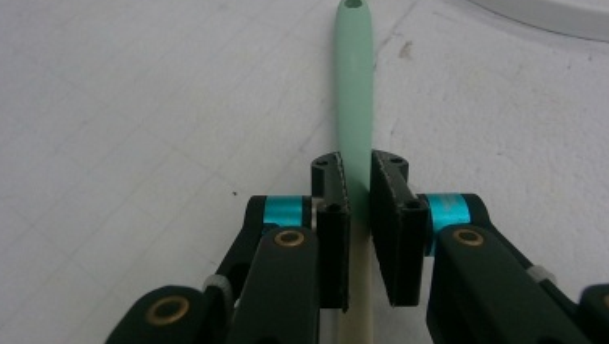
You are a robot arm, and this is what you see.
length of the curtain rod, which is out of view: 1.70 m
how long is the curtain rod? the curtain rod is 1.70 m long.
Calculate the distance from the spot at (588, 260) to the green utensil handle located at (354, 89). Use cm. 8.9 centimeters
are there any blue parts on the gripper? yes, there are shiny blue parts on both sides of the gripper.
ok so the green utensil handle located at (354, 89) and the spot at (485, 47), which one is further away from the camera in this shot The spot at (485, 47)
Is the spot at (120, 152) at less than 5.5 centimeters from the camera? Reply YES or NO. NO
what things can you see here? there's a black gripper with blue parts, a long green and cream handle, a whitish surface and the edge of something white in the top right corner.
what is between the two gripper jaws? a long, thin handle that's mostly pale green is between the jaws.
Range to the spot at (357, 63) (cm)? 12.3 centimeters
